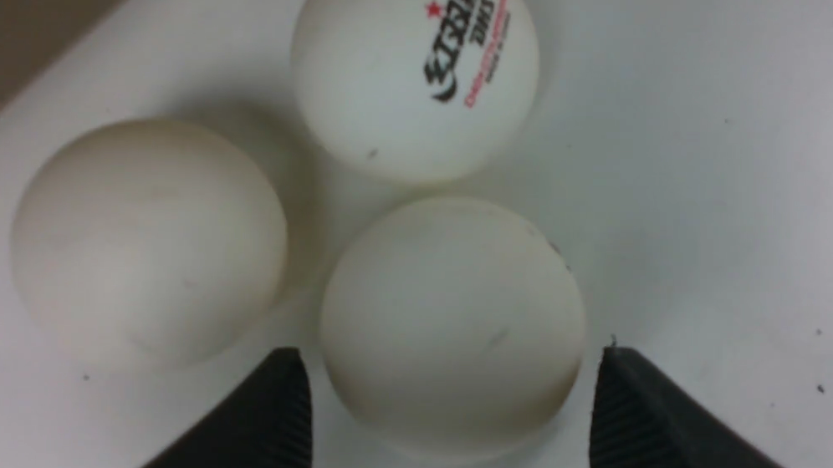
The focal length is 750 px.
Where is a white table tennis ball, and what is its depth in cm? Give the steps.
Position in the image: (416, 58)
Endpoints: (292, 60), (538, 60)
Span in pixels = 538 − 292 = 246 px
Actual span ≈ 3.7 cm
Distance from the camera = focal length × actual span / span in pixels = 750 × 3.7 / 246 = 11.3 cm
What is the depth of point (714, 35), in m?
0.145
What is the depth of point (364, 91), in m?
0.107
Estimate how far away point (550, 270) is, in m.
0.109
